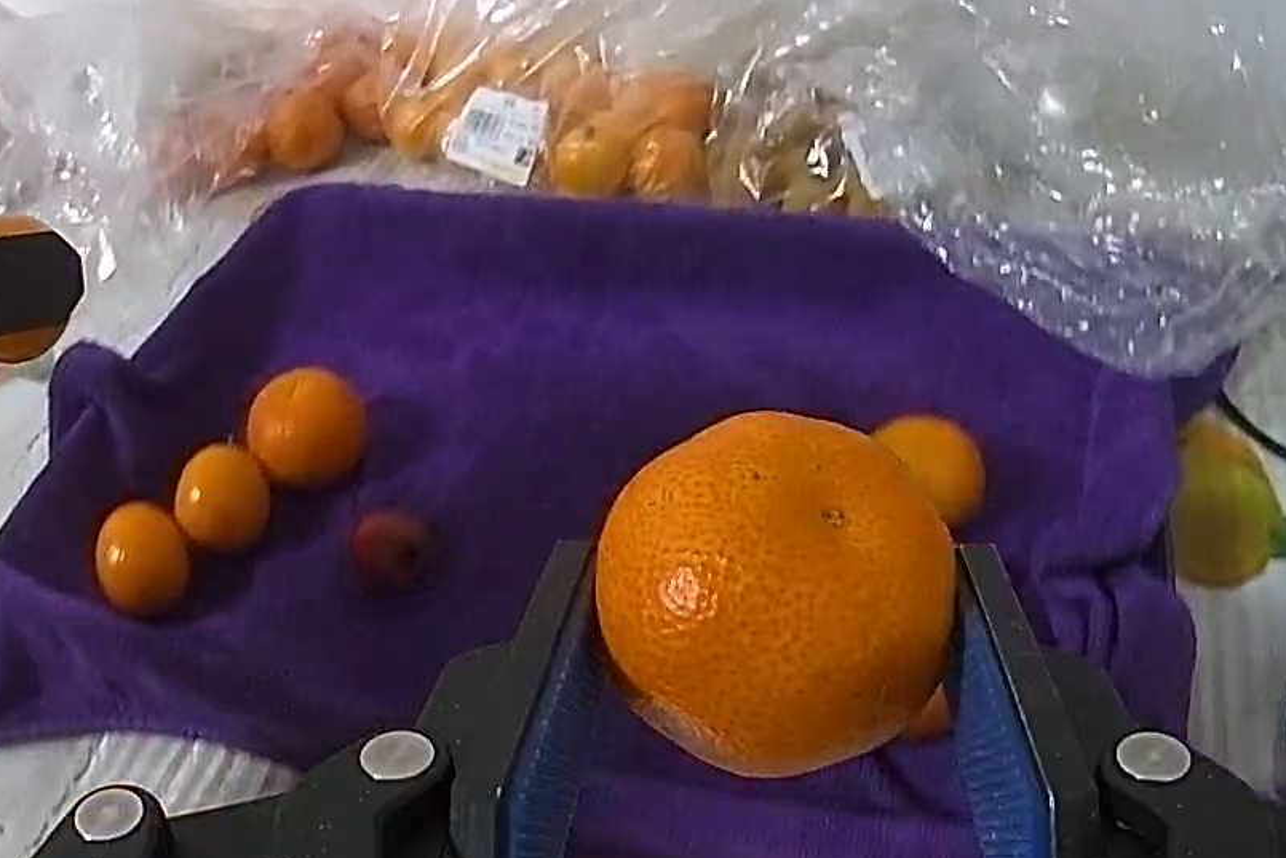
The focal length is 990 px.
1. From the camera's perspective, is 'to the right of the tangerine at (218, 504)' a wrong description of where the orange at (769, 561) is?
No.
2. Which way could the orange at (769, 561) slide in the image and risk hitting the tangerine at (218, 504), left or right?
Left.
